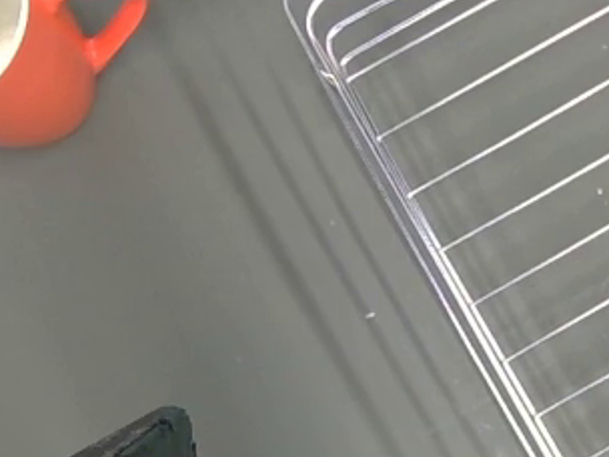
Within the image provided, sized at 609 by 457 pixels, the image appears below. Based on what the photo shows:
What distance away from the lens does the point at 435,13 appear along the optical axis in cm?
40.0

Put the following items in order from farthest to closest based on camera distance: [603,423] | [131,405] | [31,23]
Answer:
[131,405]
[603,423]
[31,23]

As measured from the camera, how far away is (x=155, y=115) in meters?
0.408

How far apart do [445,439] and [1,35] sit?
0.951 ft

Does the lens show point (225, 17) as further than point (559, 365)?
Yes

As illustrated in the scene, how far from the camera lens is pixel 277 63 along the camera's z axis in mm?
405

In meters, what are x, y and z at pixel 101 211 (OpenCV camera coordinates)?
(-0.099, -0.007, 0.406)

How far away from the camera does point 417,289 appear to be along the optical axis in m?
0.384

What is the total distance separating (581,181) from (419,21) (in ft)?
0.373

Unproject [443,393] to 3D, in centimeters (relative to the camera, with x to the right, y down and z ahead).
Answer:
(6.9, 8.1, 37.7)

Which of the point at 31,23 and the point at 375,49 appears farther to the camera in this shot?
the point at 375,49

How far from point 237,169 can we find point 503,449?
0.629 ft

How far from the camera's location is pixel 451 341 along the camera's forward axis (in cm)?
37.9

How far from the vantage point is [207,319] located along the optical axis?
39.3 cm

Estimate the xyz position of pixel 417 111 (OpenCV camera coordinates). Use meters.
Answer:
(0.057, -0.058, 0.395)

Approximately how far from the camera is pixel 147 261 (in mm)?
400

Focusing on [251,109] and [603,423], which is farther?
[251,109]

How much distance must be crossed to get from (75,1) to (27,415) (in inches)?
8.15

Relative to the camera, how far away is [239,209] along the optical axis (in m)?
0.398

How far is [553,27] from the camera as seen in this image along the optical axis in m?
0.393

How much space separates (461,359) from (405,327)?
1.26 inches

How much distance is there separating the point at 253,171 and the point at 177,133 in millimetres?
42

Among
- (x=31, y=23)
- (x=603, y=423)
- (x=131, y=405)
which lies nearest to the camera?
(x=31, y=23)
